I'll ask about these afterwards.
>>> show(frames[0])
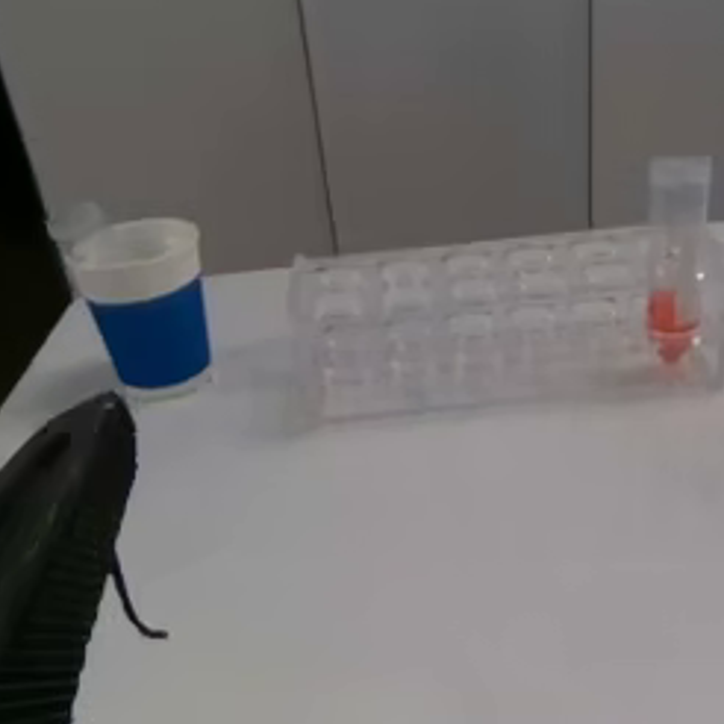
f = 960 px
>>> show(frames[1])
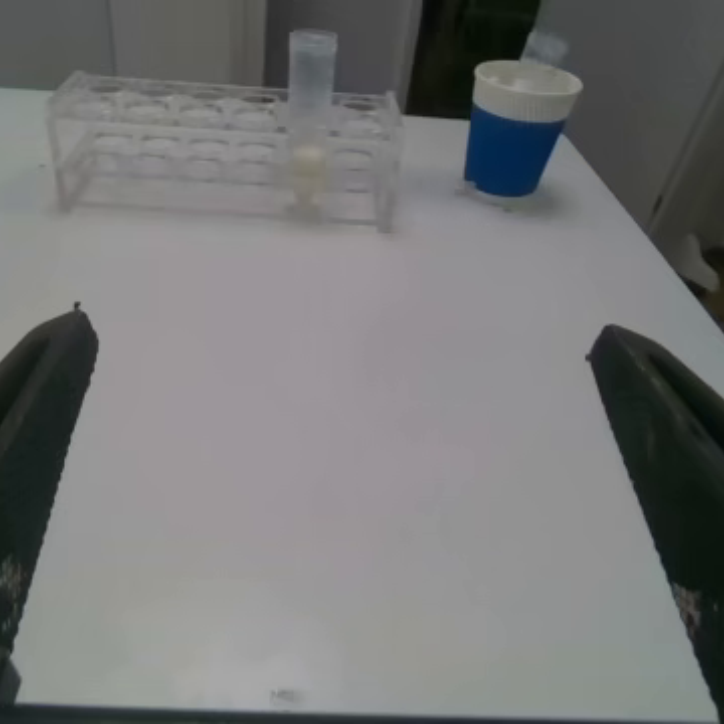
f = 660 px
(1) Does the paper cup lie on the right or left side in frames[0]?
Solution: left
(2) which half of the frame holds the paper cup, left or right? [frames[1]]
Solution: right
